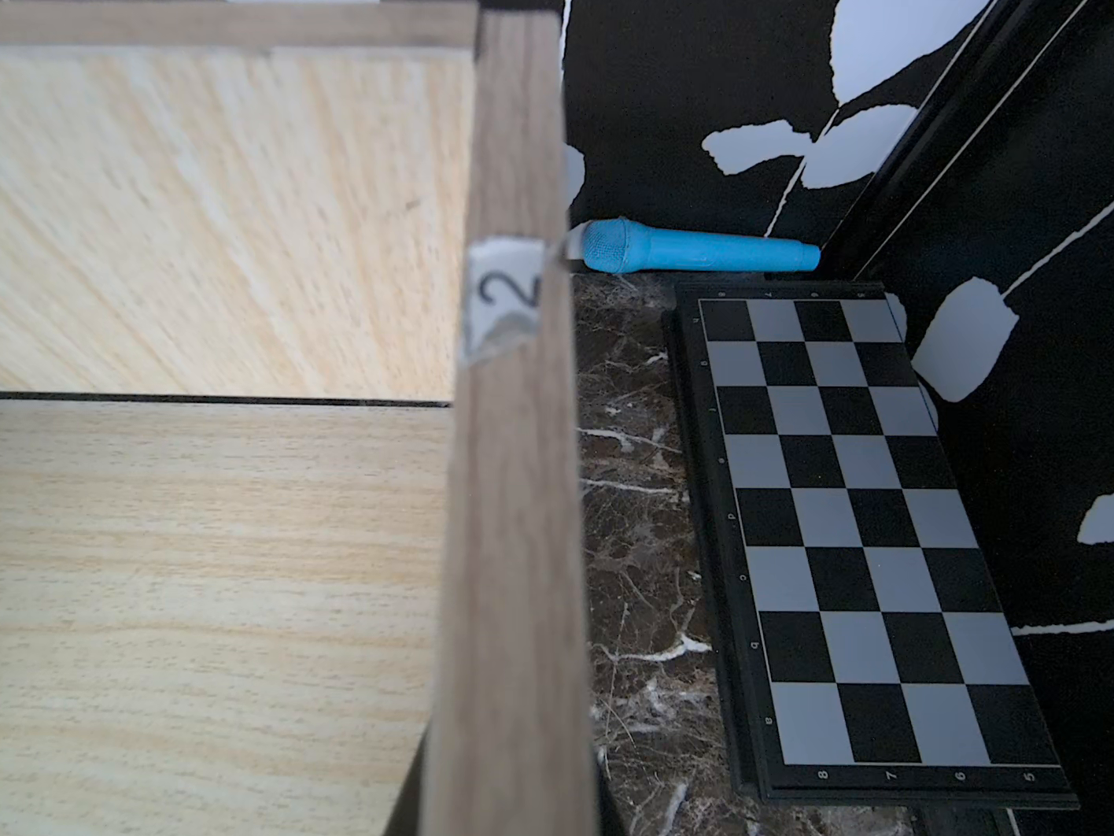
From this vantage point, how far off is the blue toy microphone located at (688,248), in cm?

49.7

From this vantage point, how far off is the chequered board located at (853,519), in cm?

36.9

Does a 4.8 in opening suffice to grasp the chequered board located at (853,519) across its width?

No.

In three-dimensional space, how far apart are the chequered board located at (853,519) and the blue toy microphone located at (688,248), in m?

0.259

